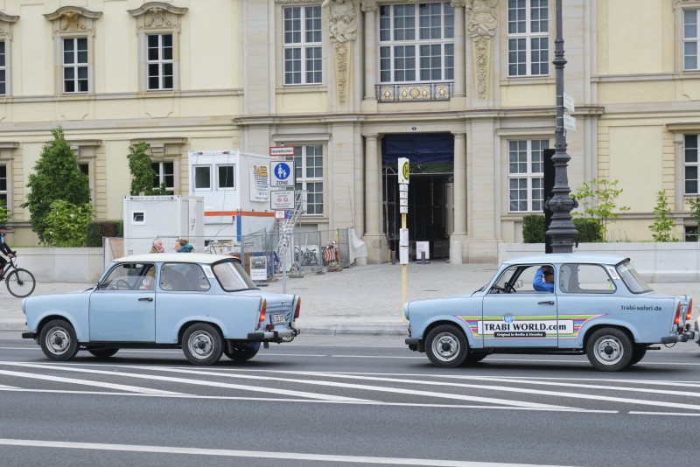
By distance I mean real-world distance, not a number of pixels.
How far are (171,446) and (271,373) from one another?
5.33 meters

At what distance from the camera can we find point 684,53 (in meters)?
40.8

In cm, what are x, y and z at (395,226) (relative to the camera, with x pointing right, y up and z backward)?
(172, 28, -4478)

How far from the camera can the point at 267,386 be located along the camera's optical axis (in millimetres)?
13875

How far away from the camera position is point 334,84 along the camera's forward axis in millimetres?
42938

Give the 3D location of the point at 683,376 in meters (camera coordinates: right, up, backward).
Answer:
(4.17, -1.79, -14.62)

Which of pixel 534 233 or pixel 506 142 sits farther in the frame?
pixel 506 142

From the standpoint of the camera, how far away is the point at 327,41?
4303 cm

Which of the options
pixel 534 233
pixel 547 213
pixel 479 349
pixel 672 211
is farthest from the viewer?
pixel 672 211

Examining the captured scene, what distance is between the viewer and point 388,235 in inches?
1746

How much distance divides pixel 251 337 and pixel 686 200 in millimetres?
27799

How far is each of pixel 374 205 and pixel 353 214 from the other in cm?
89

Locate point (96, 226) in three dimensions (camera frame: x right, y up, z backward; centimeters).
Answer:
(-805, 24, -3719)

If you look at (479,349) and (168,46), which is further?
(168,46)

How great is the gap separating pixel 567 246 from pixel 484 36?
2082 cm

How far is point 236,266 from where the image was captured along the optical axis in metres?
17.4

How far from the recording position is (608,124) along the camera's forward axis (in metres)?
41.2

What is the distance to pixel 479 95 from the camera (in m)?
41.8

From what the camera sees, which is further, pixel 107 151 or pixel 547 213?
pixel 107 151

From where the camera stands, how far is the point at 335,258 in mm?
40312

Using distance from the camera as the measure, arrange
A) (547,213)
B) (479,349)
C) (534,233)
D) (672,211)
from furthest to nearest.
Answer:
(672,211)
(534,233)
(547,213)
(479,349)

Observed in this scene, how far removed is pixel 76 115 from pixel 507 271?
32443 mm

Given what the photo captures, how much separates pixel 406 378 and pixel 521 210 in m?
28.0
